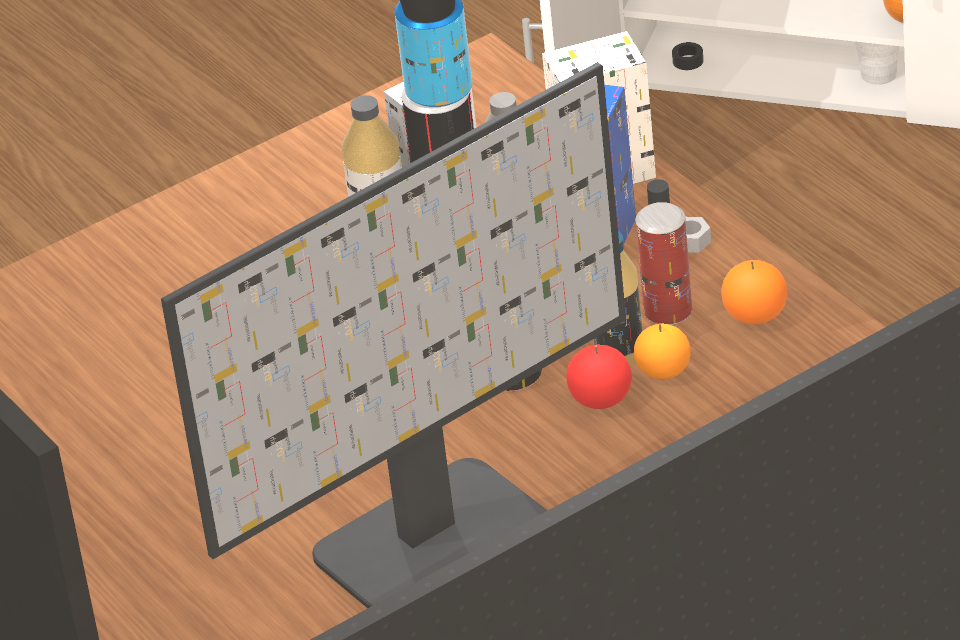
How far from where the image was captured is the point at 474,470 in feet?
13.76

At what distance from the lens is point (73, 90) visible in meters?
6.34

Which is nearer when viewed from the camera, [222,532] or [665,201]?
[222,532]

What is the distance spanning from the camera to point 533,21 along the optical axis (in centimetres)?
636.6

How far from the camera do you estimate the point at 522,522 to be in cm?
412.4

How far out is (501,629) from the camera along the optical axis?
3.85 meters

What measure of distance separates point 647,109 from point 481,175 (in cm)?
64.3

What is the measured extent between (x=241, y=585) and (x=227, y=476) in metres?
0.26

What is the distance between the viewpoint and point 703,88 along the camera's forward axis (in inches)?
242.67

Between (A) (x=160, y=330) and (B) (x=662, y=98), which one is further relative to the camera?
(B) (x=662, y=98)

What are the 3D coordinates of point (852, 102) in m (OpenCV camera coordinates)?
(0.564, -0.329, 6.100)

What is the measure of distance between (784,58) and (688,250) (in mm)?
1793

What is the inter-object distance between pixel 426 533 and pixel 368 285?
351mm

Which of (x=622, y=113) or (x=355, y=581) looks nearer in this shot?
(x=355, y=581)

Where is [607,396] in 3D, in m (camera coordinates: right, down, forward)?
(0.134, 0.080, 4.231)

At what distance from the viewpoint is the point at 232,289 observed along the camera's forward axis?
375.8cm

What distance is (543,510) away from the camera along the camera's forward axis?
413.5cm
